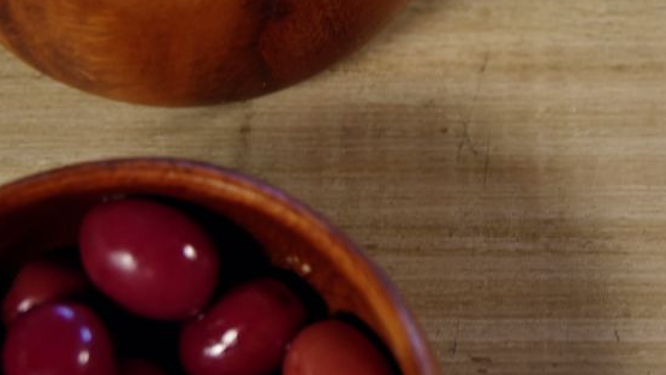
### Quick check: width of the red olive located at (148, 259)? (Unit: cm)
1.7 centimeters

